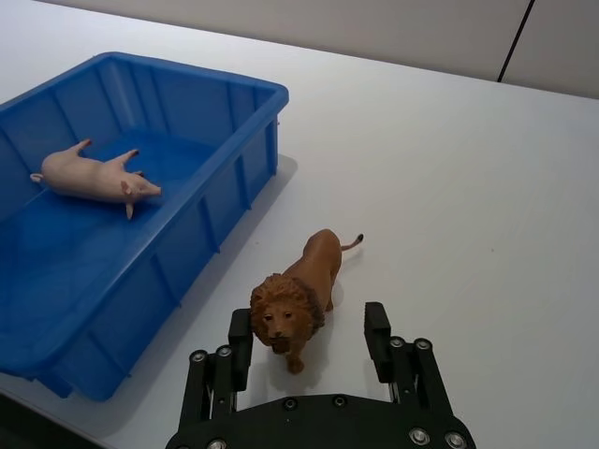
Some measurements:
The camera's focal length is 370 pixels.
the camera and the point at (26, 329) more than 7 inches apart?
Yes.
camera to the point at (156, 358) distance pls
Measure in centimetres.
Looks like 20.4 centimetres.
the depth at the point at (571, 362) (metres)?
It's 0.210 metres away.
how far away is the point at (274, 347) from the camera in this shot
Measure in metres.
Approximately 0.159 metres.
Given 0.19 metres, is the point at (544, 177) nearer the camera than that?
No.
